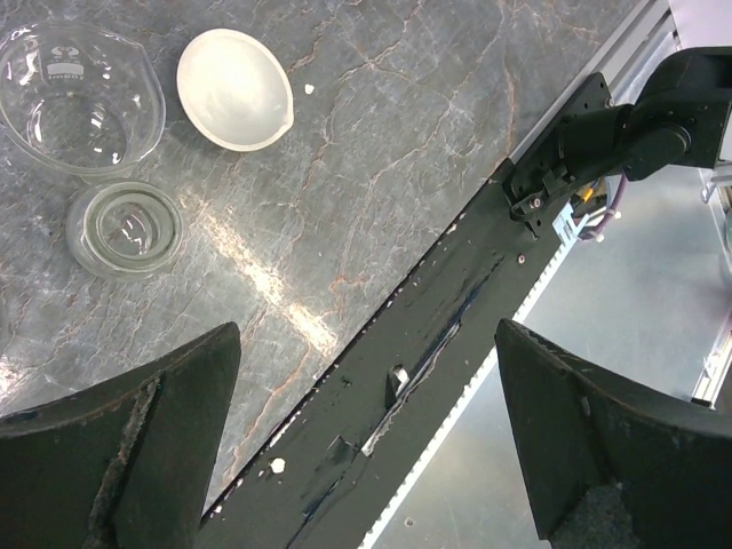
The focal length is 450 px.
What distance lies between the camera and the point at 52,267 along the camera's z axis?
0.731 feet

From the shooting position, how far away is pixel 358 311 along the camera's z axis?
32.7cm

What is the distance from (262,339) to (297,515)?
4.95 inches

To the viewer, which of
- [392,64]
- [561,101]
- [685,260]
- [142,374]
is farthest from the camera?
[685,260]

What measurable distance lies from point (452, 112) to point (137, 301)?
0.275 m

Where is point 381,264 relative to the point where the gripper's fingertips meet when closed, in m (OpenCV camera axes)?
(0.008, -0.027, 0.187)

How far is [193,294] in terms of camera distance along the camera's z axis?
26.2 centimetres

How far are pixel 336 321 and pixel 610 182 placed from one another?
379 millimetres

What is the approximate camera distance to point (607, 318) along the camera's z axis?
1.698 feet

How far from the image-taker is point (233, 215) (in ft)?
0.895

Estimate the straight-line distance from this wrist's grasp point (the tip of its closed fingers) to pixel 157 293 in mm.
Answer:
157

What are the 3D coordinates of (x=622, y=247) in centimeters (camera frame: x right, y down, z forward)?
(29.8, -3.4, 52.9)

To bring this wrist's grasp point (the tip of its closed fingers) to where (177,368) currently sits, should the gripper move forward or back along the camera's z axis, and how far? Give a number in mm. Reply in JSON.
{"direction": "back", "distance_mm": 47}

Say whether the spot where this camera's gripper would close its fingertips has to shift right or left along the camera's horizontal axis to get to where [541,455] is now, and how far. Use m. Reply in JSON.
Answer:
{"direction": "right", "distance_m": 0.043}

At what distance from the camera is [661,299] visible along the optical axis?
0.593 meters

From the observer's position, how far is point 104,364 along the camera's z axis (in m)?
0.238

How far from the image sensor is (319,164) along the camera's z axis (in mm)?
304

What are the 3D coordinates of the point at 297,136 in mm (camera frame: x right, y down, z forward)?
(-49, -92, 294)

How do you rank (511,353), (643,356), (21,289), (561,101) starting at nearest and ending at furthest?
(511,353)
(21,289)
(561,101)
(643,356)

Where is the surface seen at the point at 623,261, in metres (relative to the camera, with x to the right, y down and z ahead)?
(0.301, -0.018, 0.532)

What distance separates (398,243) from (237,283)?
0.127m

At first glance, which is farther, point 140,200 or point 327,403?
point 327,403

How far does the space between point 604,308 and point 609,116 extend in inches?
8.75

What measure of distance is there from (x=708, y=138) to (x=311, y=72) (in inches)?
11.35

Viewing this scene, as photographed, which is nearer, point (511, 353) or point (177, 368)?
point (177, 368)

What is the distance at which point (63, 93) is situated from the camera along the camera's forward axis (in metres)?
0.222

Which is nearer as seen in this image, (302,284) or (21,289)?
(21,289)
